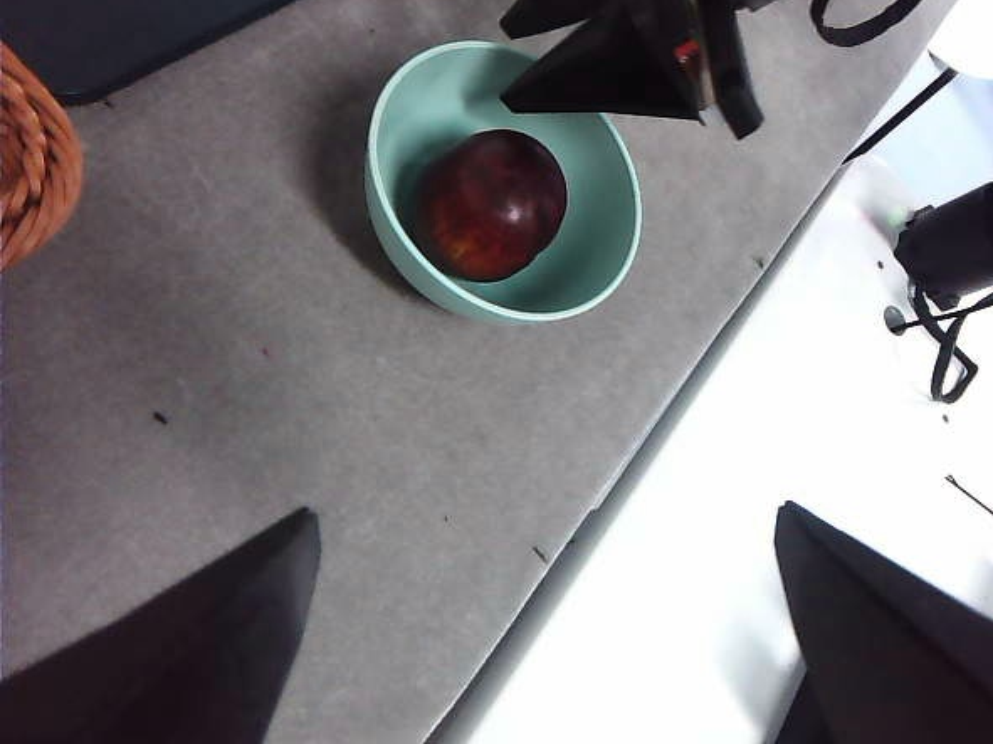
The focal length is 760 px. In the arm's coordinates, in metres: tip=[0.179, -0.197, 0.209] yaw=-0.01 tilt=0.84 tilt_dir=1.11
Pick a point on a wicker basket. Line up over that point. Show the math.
Wicker basket: at (39, 143)
Where the gripper would land: (330, 593)
Gap right in the image ≈ -0.107 m
Gap up in the image ≈ 0.116 m
Image right, in the arm's axes = (cos(yaw), sin(yaw)) = (cos(-0.01), sin(-0.01)) = (1.000, -0.010)
Image up, in the arm's axes = (-sin(yaw), cos(yaw)) = (0.010, 1.000)
Move = gap right × image right + gap up × image up = -0.107 × (1.000, -0.010) + 0.116 × (0.010, 1.000) = (-0.106, 0.117) m
New position = tip + move = (0.179, -0.197) + (-0.106, 0.117) = (0.073, -0.080) m
Distance to move = √((-0.106)² + 0.117²) = 0.158 m
Already lined up (within 0.02 m)? 0.158 ≥ 0.02, so no
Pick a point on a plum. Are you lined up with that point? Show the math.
Plum: at (491, 210)
Where the gripper would land: (330, 593)
Gap right in the image ≈ 0.037 m
Gap up in the image ≈ 0.141 m
Image right, in the arm's axes = (cos(yaw), sin(yaw)) = (cos(-0.01), sin(-0.01)) = (1.000, -0.010)
Image up, in the arm's axes = (-sin(yaw), cos(yaw)) = (0.010, 1.000)
Move = gap right × image right + gap up × image up = 0.037 × (1.000, -0.010) + 0.141 × (0.010, 1.000) = (0.038, 0.141) m
New position = tip + move = (0.179, -0.197) + (0.038, 0.141) = (0.217, -0.056) m
Distance to move = √(0.038² + 0.141²) = 0.146 m
Lined up (within 0.02 m)? 0.146 ≥ 0.02, so no
